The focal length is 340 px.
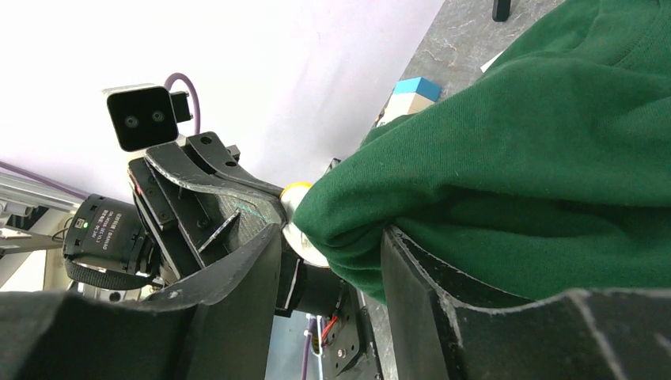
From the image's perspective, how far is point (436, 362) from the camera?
2.67 inches

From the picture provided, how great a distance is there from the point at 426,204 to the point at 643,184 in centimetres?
7.8

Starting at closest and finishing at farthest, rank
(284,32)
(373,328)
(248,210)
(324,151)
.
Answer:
(248,210) → (373,328) → (284,32) → (324,151)

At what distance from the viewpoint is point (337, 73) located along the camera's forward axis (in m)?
0.606

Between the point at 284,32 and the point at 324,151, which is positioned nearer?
the point at 284,32

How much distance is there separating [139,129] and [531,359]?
0.262 metres

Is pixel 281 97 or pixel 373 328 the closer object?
pixel 373 328

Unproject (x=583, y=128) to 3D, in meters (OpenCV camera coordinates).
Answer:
(0.097, -0.024, 0.131)

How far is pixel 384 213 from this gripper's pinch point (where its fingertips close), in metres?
0.029

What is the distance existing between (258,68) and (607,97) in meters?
0.537

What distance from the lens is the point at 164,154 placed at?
220 mm

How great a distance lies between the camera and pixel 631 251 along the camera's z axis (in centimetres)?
13.0

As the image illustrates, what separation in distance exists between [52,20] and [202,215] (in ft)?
1.709

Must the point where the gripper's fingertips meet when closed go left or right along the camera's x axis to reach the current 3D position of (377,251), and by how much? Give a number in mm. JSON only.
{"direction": "right", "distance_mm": 20}

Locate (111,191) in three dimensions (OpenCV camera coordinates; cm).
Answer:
(-45.6, 0.2, 69.6)

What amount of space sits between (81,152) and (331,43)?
50.6cm

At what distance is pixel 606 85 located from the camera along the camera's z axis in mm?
136

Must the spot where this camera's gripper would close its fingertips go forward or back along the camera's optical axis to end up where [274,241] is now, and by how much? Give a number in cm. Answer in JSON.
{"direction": "back", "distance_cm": 2.3}

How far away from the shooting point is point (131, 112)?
0.233 meters

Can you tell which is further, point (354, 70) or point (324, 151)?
point (324, 151)

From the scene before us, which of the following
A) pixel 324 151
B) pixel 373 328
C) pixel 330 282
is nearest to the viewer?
pixel 373 328

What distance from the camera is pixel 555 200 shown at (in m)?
0.135

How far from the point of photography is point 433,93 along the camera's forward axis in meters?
0.418

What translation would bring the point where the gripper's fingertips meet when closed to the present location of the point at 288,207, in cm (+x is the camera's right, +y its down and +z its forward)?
(-2.0, -0.9, 1.1)

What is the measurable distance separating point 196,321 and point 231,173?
163 millimetres

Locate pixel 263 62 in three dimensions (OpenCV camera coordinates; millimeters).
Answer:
(-120, -219, 580)

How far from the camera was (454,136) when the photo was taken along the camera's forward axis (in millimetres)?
126
